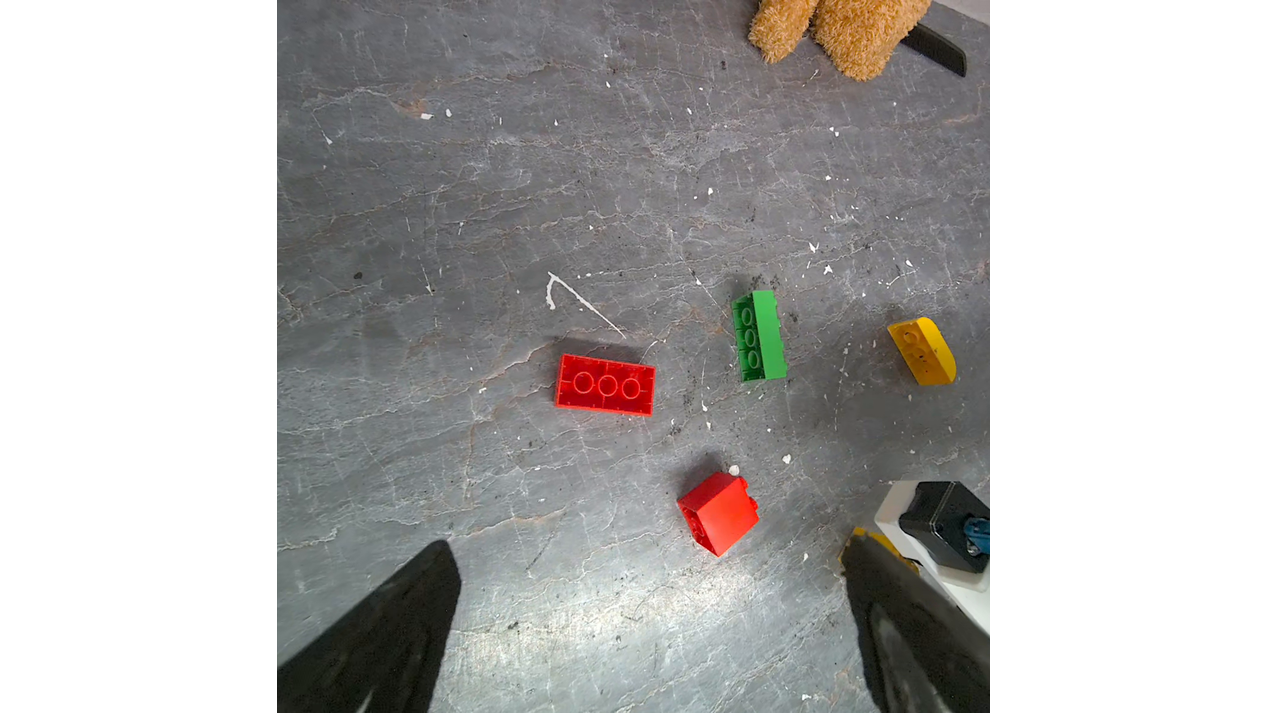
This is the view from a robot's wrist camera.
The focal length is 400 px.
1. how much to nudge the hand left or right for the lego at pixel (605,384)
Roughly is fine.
Left: 3 cm
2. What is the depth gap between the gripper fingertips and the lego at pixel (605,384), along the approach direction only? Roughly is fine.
16 cm
